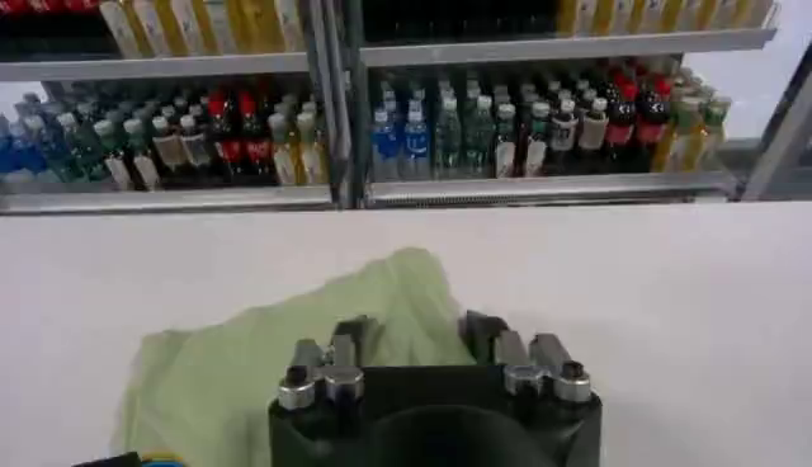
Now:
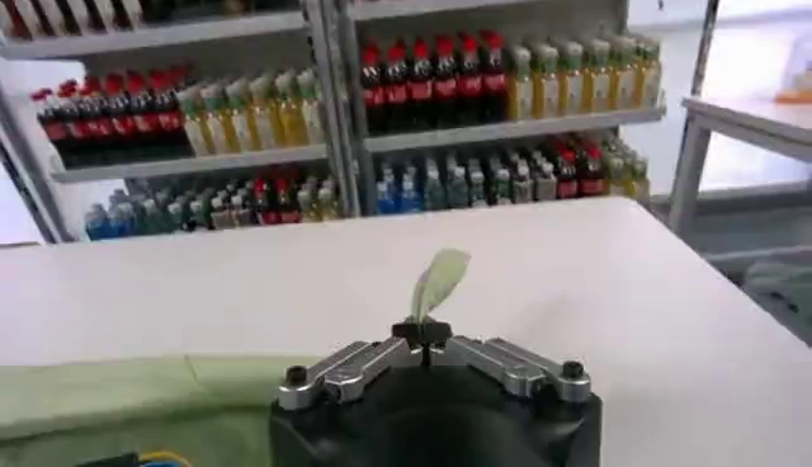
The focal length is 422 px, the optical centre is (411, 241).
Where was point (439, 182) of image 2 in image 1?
[456, 114]
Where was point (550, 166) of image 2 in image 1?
[603, 103]
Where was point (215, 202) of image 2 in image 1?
[158, 122]
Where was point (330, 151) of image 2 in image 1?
[313, 62]
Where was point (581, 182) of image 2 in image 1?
[639, 126]
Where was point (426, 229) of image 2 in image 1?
[496, 251]
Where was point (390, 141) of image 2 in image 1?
[393, 53]
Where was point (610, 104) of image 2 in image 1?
[702, 19]
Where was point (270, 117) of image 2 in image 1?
[228, 5]
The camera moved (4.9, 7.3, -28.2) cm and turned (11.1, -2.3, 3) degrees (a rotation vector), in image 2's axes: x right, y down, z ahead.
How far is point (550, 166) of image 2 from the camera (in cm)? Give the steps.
Same point in image 1: (603, 103)
Lens distortion: small
Without the rotation = (603, 103) rotated by (-11.1, 2.3, -3) degrees = (609, 178)
Shift in x = 609 − 550 = 59 px
Pixels from centre = 609 − 411 = 198 px
Depth = (focal length × move right − pixels from centre × move ahead) / shift = (422 × 4.9 − 198 × (-28.2)) / 59 = (2067.8 − (-5583.6)) / 59 = 7651.4 / 59 = 129.7 cm
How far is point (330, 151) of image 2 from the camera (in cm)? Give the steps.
Same point in image 1: (313, 62)
Lens distortion: small
Without the rotation = (313, 62) rotated by (-11.1, 2.3, -3) degrees = (329, 158)
Shift in y = 158 − 151 = 7 px, too small to triangulate
Estimated depth ≈ 119.8 cm
